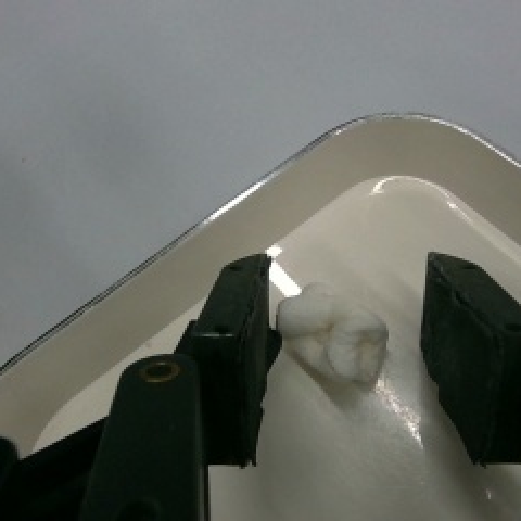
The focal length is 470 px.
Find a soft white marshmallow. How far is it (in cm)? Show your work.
Position in the image: (335, 335)
Edges: (280, 303), (380, 364)
Apparent span = √((380 − 280)² + (364 − 303)²) = 117 px
Physical span ≈ 2.6 cm
Depth = focal length × physical span ÷ apparent span = 470 × 2.6 ÷ 117 = 10.4 cm
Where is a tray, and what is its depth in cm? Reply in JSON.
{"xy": [398, 189], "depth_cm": 13.6}
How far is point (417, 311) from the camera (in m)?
0.12
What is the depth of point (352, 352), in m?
0.10
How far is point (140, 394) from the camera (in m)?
0.06
